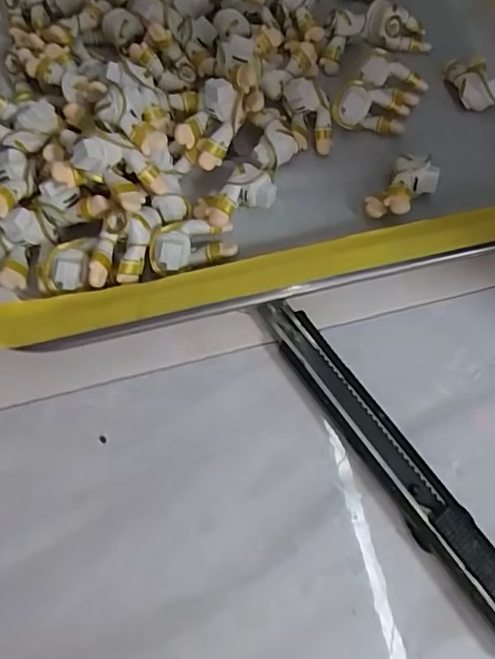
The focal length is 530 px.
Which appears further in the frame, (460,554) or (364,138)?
(364,138)

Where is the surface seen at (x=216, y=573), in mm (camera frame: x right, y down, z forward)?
(-9, 72, 175)

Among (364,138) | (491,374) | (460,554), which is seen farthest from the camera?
(364,138)

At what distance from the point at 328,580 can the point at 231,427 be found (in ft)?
0.177

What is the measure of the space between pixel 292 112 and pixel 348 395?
11.9 centimetres

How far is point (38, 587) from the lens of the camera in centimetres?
17.7

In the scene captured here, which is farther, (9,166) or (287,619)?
(9,166)

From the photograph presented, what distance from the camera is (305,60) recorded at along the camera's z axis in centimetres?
21.1

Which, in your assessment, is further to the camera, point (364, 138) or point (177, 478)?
point (364, 138)

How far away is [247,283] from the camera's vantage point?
18.0 centimetres

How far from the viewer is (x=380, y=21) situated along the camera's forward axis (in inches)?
8.52

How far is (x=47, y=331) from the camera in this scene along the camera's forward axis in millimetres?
179

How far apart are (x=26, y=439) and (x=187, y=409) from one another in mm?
53

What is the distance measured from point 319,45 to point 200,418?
0.555 ft

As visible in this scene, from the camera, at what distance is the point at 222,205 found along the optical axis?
0.194 m

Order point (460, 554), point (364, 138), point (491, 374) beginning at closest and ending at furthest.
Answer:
point (460, 554), point (491, 374), point (364, 138)

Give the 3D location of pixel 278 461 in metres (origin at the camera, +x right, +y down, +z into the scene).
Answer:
(0.011, 0.042, 0.184)

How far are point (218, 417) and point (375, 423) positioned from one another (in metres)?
0.053

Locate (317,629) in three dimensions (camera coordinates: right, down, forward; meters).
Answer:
(0.021, 0.087, 0.171)

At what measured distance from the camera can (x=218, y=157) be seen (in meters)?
0.195

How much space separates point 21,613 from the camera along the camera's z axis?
6.88 inches

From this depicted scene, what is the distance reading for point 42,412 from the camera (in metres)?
0.191

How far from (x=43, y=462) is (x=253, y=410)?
69 mm
